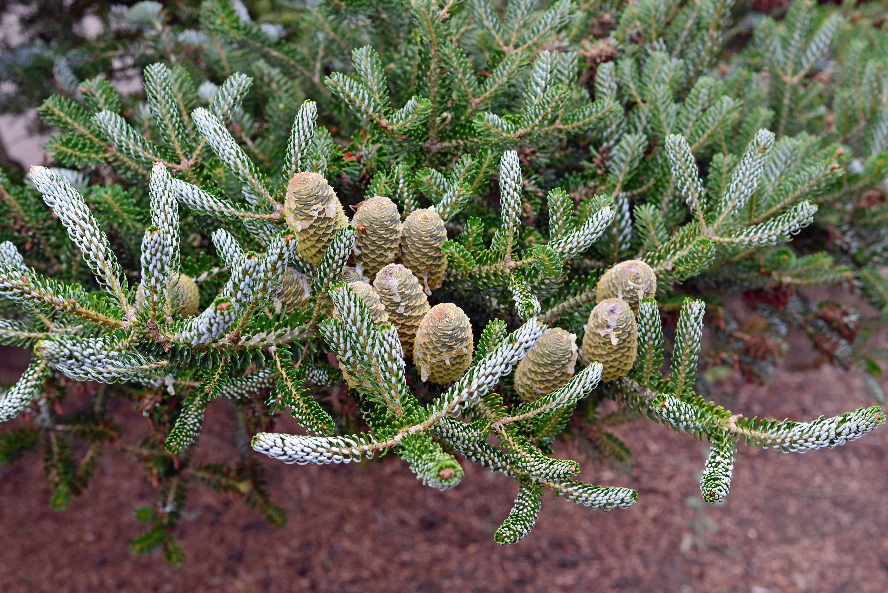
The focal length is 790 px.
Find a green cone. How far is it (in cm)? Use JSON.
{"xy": [313, 214], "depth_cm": 46.8}
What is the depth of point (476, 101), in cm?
57.5
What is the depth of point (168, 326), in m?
0.444
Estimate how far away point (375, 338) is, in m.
0.426
